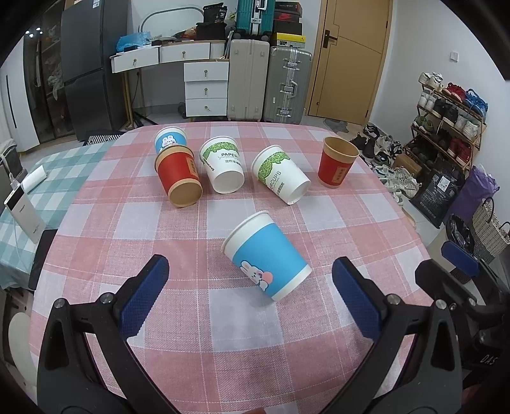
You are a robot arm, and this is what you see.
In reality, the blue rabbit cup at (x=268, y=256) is 5.9 cm wide.
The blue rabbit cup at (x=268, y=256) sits 18.6 cm from the camera.
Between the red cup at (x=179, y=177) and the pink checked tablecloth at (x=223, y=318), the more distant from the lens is the red cup.
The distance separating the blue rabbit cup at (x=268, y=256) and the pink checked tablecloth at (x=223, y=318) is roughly 8.9 cm.
